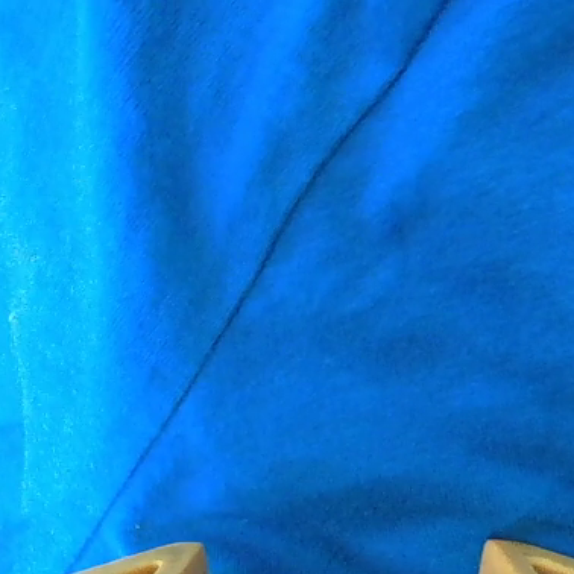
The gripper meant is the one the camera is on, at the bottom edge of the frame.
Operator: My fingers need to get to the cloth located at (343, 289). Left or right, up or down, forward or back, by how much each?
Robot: left: 0.1 cm, up: 4.1 cm, forward: 1.7 cm
